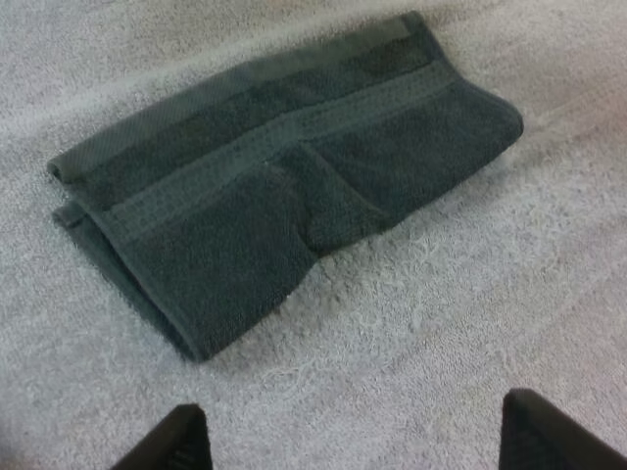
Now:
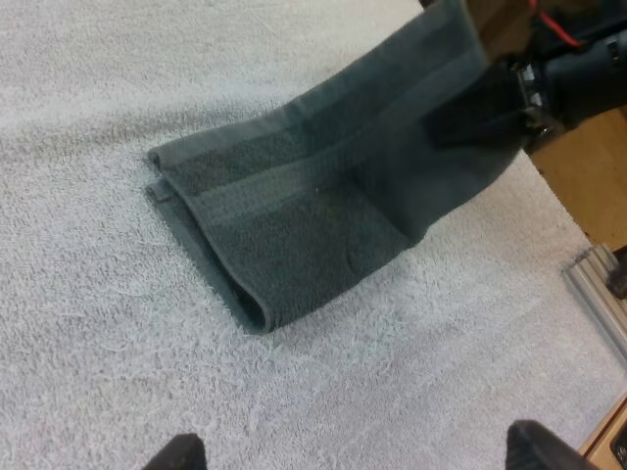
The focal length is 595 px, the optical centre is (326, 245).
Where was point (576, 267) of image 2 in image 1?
out of view
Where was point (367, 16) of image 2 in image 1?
out of view
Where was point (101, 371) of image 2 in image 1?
hidden
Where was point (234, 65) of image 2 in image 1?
out of view
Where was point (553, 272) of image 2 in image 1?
out of view
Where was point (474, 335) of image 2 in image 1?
out of view
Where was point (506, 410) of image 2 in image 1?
out of view
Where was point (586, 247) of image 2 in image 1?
out of view
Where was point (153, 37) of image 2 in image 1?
out of view
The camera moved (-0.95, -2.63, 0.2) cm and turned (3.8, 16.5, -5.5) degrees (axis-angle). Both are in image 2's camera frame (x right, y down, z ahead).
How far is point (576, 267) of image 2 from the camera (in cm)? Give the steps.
Same point in image 1: out of view, so can't triangulate
Estimated depth ≈ 59.7 cm
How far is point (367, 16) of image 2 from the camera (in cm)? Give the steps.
Same point in image 1: out of view, so can't triangulate
Estimated depth ≈ 59.1 cm
